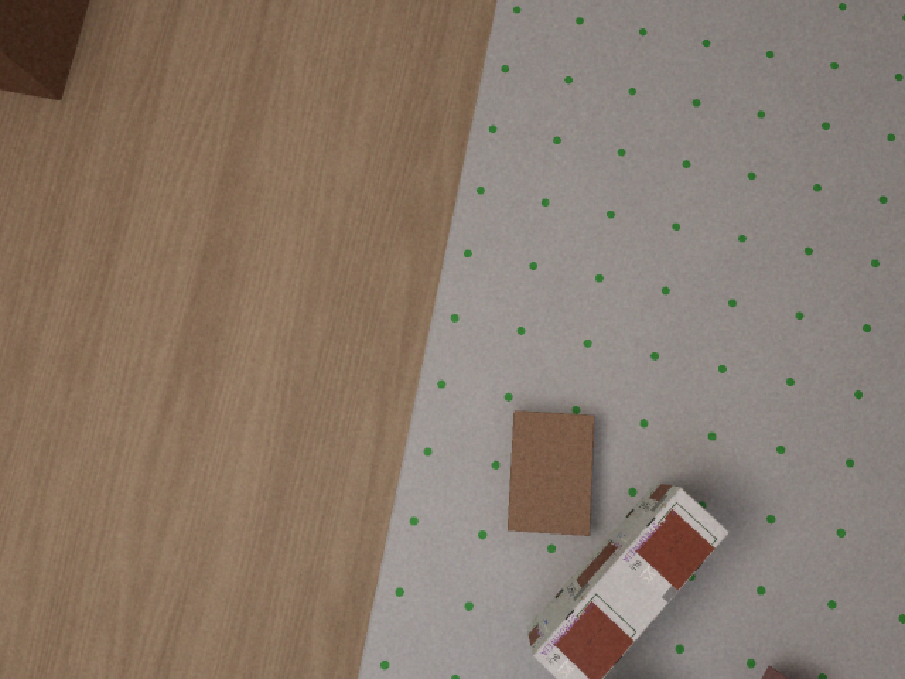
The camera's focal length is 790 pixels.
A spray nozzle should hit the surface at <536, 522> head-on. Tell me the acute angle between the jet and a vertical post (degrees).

0

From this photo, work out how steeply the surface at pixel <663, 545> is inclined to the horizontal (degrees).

0

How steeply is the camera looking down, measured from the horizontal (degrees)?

81

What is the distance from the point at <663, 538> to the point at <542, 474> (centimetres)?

10.7

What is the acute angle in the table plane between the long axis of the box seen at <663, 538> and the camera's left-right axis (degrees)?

47

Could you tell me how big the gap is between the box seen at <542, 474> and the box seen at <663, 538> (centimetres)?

1.3

